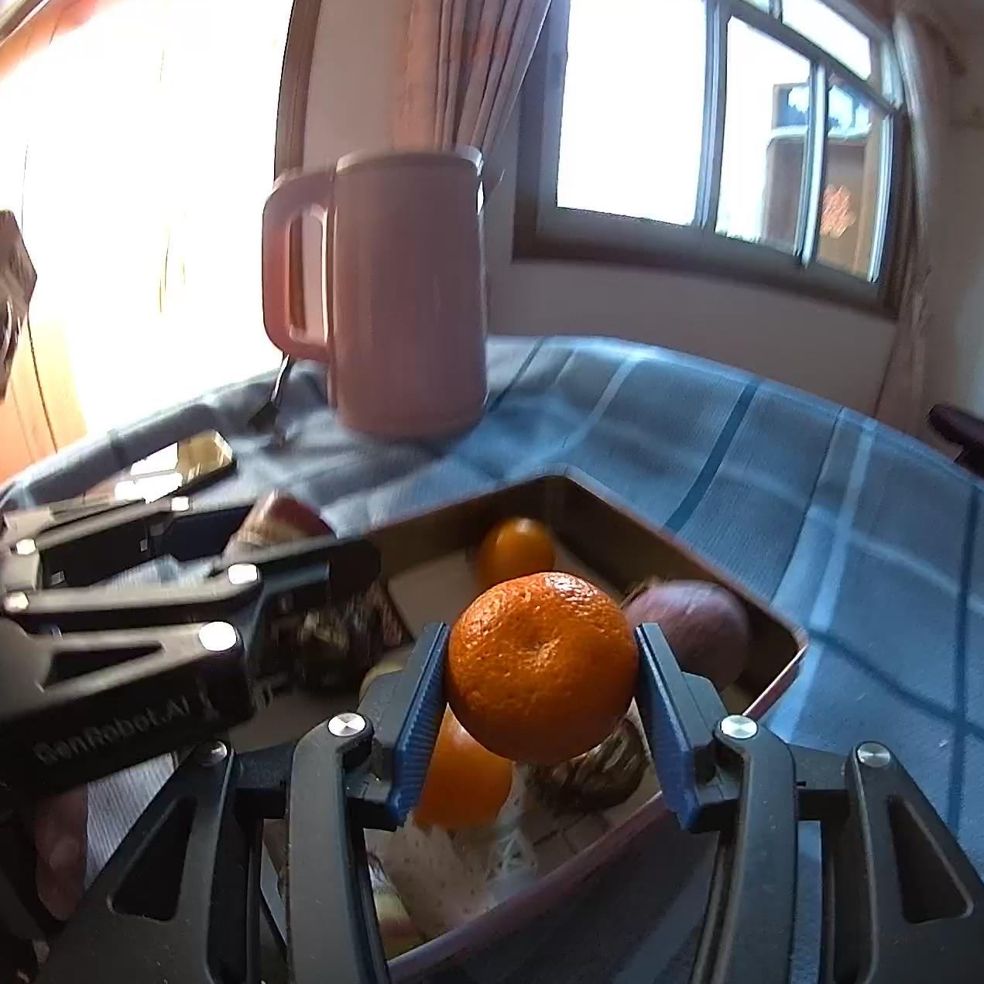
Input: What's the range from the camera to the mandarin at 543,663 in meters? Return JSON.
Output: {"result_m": 0.09}
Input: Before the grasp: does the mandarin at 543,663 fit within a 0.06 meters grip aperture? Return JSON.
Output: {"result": true}
